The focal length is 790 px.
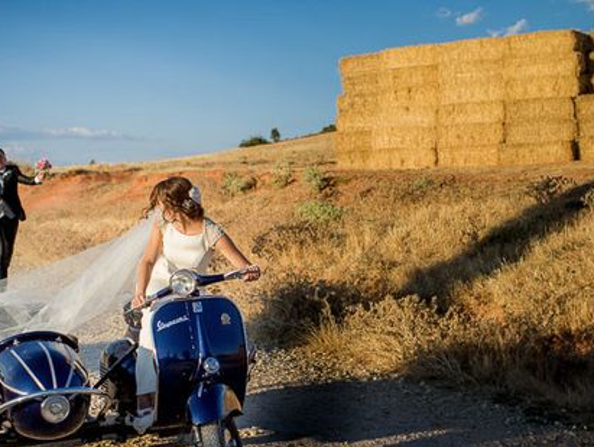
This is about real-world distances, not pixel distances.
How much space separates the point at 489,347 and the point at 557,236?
3.63 m

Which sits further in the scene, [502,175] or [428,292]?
[502,175]

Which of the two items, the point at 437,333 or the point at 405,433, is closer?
the point at 405,433

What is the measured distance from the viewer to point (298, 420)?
6.01m

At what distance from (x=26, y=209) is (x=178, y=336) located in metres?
32.3

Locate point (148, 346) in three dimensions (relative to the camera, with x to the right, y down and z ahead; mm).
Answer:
(-918, 758, 4883)

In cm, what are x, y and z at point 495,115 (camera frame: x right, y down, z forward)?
(567, -310, 2261)

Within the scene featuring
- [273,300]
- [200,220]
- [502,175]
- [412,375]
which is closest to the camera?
[200,220]

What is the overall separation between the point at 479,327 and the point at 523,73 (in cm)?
1619

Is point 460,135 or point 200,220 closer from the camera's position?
point 200,220

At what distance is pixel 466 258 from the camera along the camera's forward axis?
35.0ft

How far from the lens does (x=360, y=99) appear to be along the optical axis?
2552cm

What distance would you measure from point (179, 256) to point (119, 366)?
33.3 inches

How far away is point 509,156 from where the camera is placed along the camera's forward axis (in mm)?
22216

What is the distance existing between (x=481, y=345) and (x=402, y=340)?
741 millimetres

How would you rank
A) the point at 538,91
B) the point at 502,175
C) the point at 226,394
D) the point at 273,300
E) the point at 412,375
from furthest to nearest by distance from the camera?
the point at 538,91 > the point at 502,175 > the point at 273,300 > the point at 412,375 > the point at 226,394

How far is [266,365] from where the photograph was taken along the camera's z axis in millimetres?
7701

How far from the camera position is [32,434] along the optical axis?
467 cm

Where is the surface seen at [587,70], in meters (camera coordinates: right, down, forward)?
(8.09, -4.26, 21.96)

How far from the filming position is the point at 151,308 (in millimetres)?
4979

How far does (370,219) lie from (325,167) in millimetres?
14208

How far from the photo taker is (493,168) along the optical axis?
20.0 m

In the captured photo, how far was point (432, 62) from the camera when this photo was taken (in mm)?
23815
